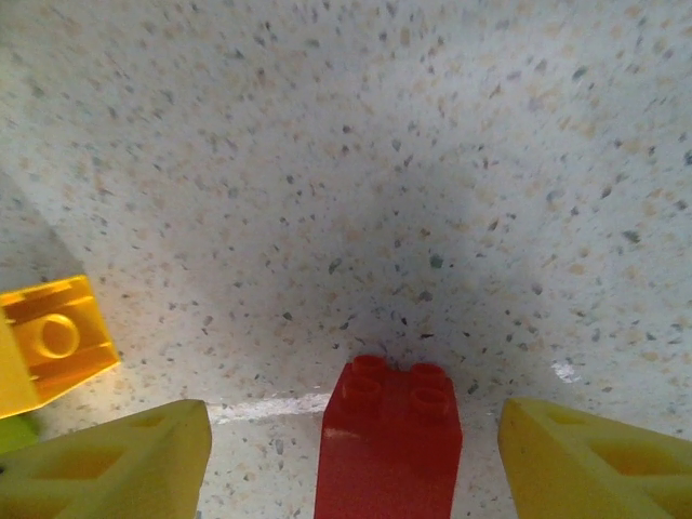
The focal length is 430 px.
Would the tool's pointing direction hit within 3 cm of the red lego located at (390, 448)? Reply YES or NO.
YES

